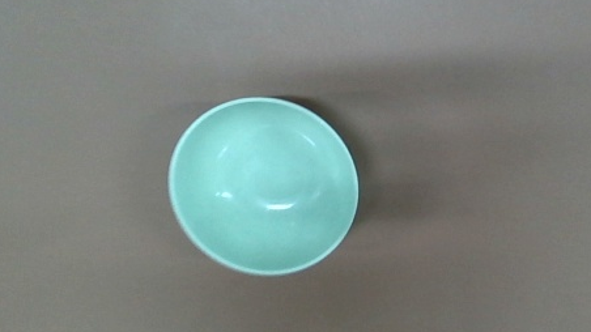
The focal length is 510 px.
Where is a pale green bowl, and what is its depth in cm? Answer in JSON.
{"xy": [262, 177], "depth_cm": 40.2}
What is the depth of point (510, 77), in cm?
38.3
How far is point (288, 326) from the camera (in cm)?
45.6
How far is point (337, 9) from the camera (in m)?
0.370
